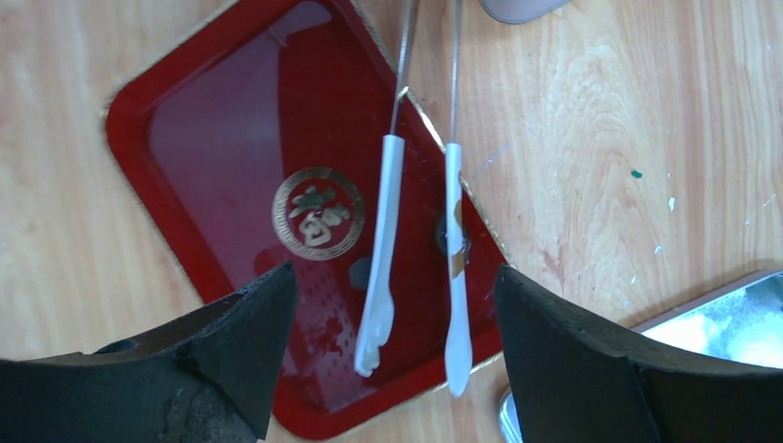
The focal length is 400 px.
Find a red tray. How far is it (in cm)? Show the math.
Location: (248, 122)
Edge pixels: (202, 29), (424, 390)
Span in pixels = sqrt((424 - 202)^2 + (390 - 29)^2) = 424 px
Physical span: about 24.2 cm
Distance = focal length * physical span / span in pixels = 400 * 24.2 / 424 = 22.8 cm
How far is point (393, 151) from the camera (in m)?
0.20
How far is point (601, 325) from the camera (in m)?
0.09
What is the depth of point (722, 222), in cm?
21.6
